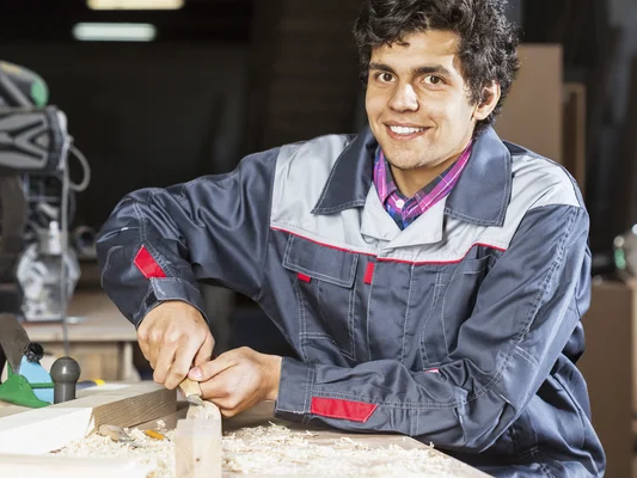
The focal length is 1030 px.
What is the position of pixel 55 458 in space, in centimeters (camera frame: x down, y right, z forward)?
(24, -29, 112)

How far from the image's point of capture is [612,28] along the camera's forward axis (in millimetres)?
5858

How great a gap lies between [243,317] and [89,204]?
74.1 inches

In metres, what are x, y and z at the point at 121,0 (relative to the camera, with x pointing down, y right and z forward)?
(-1.90, -1.57, 8.16)

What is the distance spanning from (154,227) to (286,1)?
5.31 m

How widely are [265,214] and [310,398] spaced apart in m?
0.47

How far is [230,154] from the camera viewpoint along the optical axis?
799 centimetres

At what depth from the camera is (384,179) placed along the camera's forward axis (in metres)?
1.83

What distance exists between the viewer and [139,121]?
25.6 feet

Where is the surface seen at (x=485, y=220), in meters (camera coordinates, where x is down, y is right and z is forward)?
(-0.03, 0.27, 1.68)

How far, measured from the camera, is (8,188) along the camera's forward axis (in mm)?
2899

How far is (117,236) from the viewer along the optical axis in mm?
1783

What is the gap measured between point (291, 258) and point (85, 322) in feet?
4.32

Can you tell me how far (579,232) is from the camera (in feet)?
5.42

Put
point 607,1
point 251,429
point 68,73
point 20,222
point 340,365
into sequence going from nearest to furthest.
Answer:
point 251,429
point 340,365
point 20,222
point 607,1
point 68,73

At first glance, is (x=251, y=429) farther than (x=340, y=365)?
No

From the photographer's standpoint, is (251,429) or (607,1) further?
(607,1)

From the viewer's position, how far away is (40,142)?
2.88m

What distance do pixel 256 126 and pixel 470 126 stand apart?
6.11 meters

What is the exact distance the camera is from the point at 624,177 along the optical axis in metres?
5.87

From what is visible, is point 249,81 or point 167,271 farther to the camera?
point 249,81

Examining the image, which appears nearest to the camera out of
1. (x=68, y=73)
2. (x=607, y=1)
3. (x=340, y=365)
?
(x=340, y=365)

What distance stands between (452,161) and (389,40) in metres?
0.25
